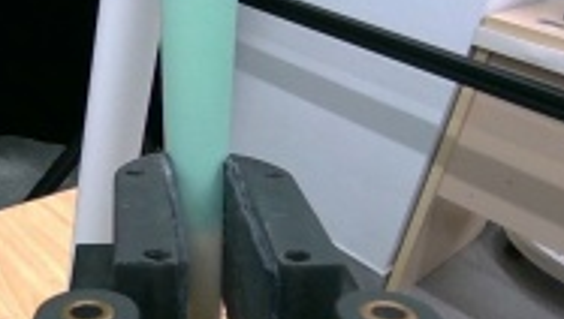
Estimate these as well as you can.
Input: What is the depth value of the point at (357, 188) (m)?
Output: Close to 1.727 meters.
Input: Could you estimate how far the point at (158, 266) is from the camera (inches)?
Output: About 2.9 inches from the camera.
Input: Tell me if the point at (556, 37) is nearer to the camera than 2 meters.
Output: yes
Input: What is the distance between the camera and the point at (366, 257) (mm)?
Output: Close to 1760 millimeters.
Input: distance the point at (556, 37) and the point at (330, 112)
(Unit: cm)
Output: About 53.2 centimeters.
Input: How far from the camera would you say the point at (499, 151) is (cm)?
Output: That's 152.9 centimeters.
